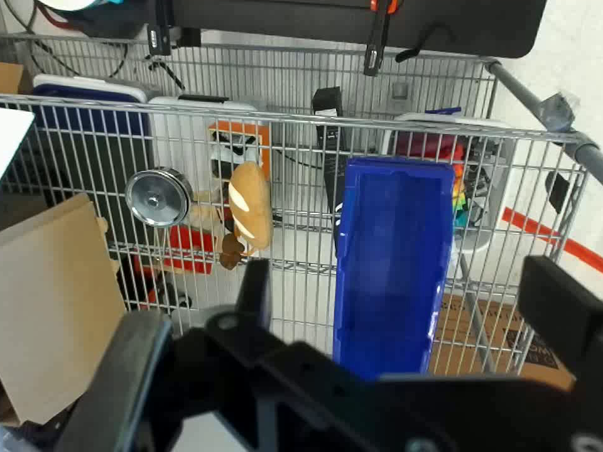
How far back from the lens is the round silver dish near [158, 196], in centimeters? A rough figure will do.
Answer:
I'd say 71 cm.
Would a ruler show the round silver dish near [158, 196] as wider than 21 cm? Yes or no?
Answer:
no
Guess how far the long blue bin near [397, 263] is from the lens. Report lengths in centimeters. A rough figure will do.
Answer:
Looks like 71 cm.
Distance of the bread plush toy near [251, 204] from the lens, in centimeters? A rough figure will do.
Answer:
65 cm.
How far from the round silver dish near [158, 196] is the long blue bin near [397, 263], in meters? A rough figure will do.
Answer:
It's about 0.38 m.
